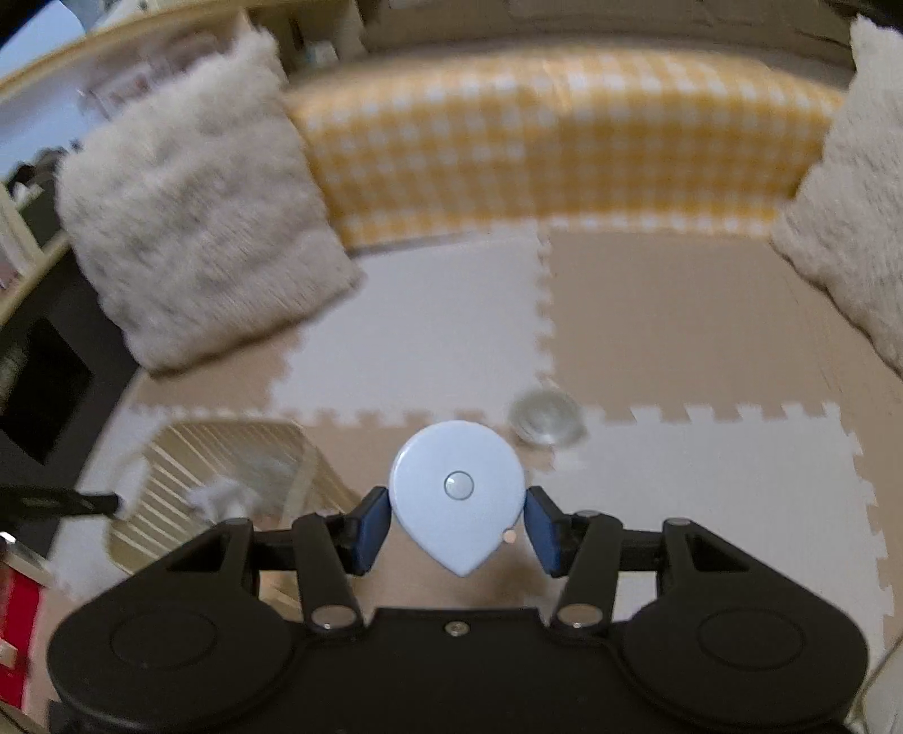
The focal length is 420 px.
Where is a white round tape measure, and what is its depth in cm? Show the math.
Location: (456, 480)
Edge pixels: (410, 536), (505, 441)
Apparent span = √((505 − 410)² + (536 − 441)²) = 134 px
True span ≈ 4.4 cm
Distance from the camera = focal length × true span / apparent span = 420 × 4.4 / 134 = 13.8 cm
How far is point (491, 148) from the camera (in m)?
0.421
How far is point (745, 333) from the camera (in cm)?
34.2
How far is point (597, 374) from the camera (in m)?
0.354
